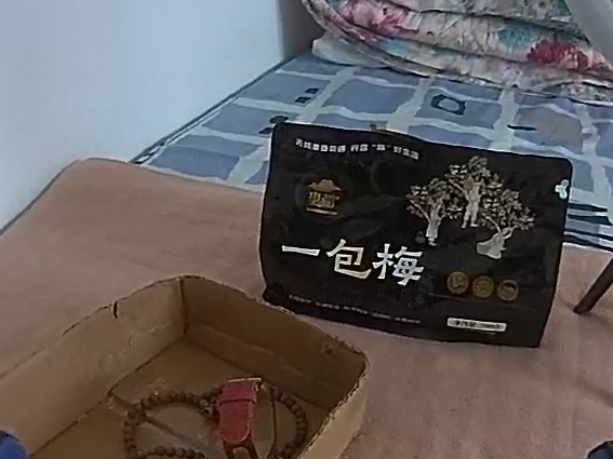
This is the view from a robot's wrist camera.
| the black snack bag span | 234 millimetres |
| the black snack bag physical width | 152 millimetres |
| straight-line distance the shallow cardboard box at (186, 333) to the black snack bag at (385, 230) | 172 millimetres |
